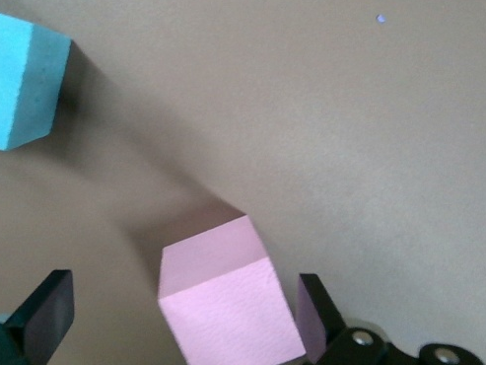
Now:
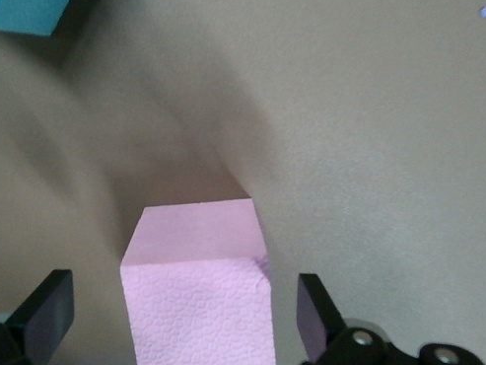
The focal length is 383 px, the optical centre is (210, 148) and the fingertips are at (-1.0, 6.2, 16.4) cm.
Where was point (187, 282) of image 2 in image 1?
[213, 297]
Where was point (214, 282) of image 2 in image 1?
[234, 290]
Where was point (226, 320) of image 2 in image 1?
[252, 317]
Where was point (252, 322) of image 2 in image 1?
[273, 312]
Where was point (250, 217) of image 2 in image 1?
[250, 230]
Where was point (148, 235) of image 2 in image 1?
[173, 269]
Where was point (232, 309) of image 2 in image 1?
[254, 307]
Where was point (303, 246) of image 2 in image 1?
[300, 241]
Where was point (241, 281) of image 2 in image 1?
[254, 283]
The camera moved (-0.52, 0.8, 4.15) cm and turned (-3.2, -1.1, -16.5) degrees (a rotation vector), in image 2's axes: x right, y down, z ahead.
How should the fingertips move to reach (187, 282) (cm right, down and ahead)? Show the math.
Match in image 1: (213, 297)
Lens distortion: small
Without the rotation = (213, 297) rotated by (3.2, 1.1, 16.5) degrees = (182, 269)
Parallax in y = 269 - 282 = -13 px
Pixels from centre = 269 - 148 = 121 px
Depth = (focal length * move down - pixels from centre * move ahead) / parallax = (383 * 0.8 - 121 * 4.15) / (-13) = (306.4 - 502.15) / (-13) = -195.75 / (-13) = 15.1 cm
Right of the camera = (x - centre x) * depth / focal length = (187 - 210) * 15.1 / 383 = -0.9 cm
Down from the camera = (y - centre y) * depth / focal length = (282 - 148) * 15.1 / 383 = 5.3 cm
Offset = (right, down, depth) - fingertips = (-0.9, 5.3, 15.1) - (-1.0, 6.2, 16.4) = (0.1, -0.9, -1.3) cm
Between the fingers? maybe
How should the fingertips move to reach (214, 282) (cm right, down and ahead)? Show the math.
Match in image 1: (234, 290)
Lens distortion: small, but there's too little parallax to triangulate reliably
Depth: about 15.0 cm
Right of the camera = (x - centre x) * depth / focal length = (214 - 210) * 15.0 / 383 = 0.2 cm
Down from the camera = (y - centre y) * depth / focal length = (282 - 148) * 15.0 / 383 = 5.2 cm
Offset = (right, down, depth) - fingertips = (0.2, 5.2, 15.0) - (-1.0, 6.2, 16.4) = (1.2, -1.0, -1.4) cm
Between the fingers? maybe
